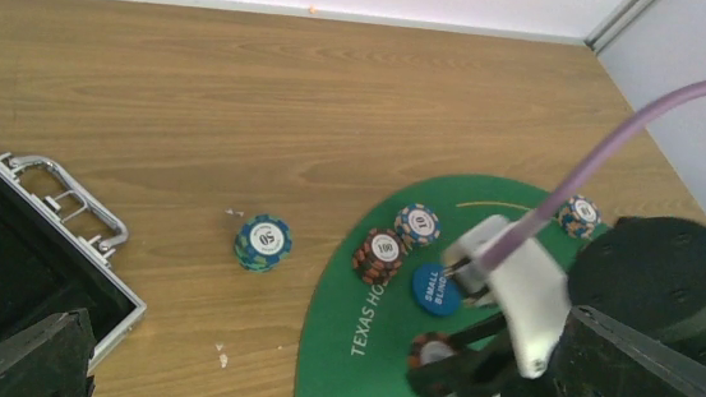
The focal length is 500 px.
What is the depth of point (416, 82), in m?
0.618
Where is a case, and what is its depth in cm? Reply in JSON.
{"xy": [1, 264], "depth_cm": 33.8}
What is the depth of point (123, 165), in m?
0.425
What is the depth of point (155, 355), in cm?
35.2
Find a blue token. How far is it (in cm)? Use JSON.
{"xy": [438, 298], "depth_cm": 45.0}
